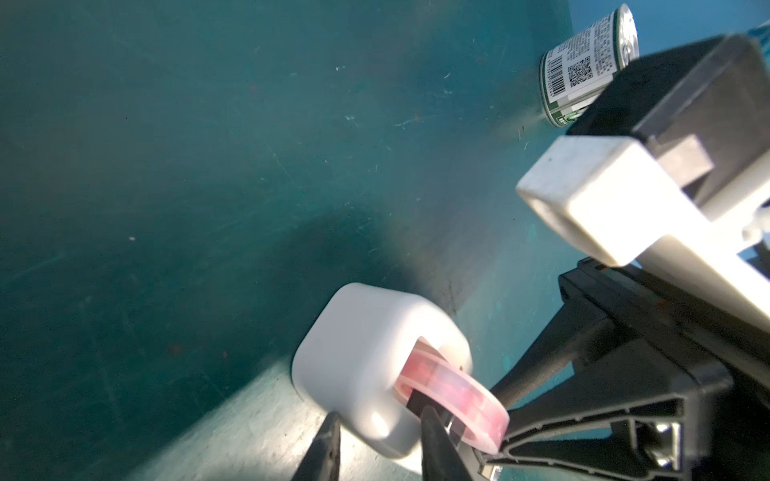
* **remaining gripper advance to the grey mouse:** Not in view
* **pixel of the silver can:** (588, 70)
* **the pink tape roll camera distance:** 0.094 m
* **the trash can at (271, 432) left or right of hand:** No trash can in view
